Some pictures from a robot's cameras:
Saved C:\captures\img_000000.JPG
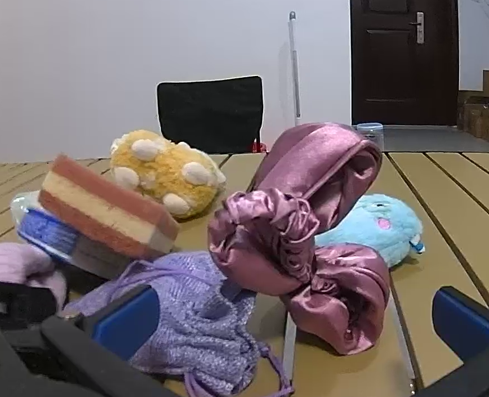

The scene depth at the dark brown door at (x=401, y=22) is 358.6 cm.
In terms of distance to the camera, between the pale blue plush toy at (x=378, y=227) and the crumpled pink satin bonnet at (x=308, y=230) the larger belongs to the pale blue plush toy.
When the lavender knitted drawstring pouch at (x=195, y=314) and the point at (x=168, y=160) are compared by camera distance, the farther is the point at (x=168, y=160).
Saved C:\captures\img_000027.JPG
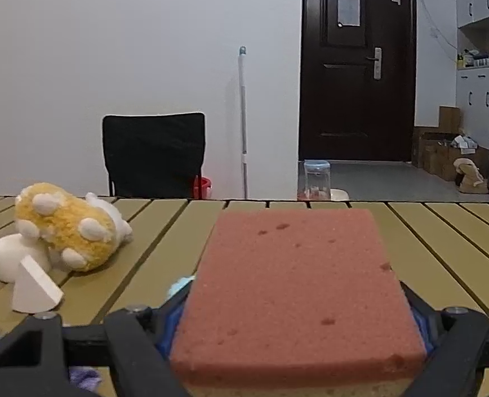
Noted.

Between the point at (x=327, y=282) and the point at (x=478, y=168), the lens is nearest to the point at (x=327, y=282).
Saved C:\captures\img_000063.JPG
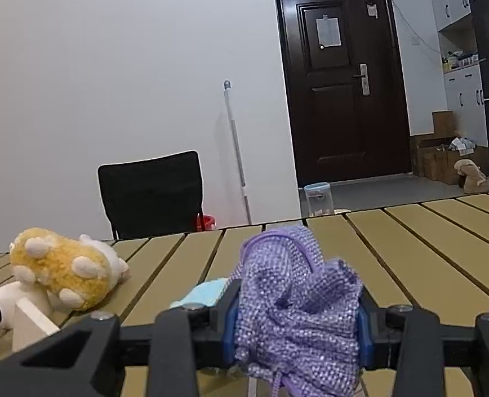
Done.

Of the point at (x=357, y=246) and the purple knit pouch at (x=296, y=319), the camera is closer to the purple knit pouch at (x=296, y=319).
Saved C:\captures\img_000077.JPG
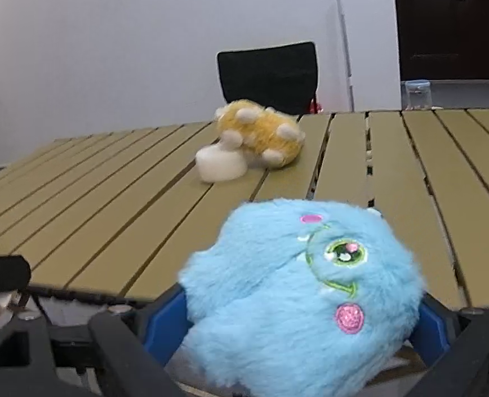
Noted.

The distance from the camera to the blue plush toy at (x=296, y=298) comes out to 11.3 cm.
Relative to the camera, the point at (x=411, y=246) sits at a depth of 29.5 cm.
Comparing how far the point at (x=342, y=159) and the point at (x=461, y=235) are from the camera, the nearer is the point at (x=461, y=235).
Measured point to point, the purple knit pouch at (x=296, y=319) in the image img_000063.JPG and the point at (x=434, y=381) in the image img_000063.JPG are 5.3 cm apart.
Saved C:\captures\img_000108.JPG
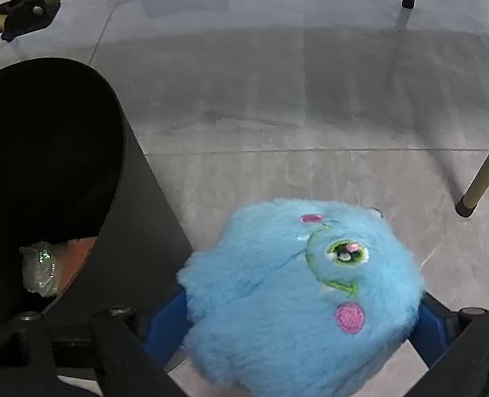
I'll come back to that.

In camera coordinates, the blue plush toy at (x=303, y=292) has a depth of 11.5 cm.
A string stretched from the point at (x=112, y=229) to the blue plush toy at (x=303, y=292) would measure 12.6 cm.
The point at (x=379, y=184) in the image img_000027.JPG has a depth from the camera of 316.1 cm.
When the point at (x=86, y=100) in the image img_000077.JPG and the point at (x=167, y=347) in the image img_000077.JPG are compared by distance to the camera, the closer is the point at (x=167, y=347) in the image img_000077.JPG.
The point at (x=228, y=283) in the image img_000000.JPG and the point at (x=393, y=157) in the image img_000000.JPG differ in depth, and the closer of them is the point at (x=228, y=283) in the image img_000000.JPG.
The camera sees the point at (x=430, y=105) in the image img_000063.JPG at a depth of 385.9 cm.
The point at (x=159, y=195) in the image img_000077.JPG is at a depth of 48.5 cm.
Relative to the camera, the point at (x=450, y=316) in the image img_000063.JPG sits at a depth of 25.4 cm.
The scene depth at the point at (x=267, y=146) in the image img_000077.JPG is 47.5 cm.
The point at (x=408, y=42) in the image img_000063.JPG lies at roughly 377.6 cm from the camera.
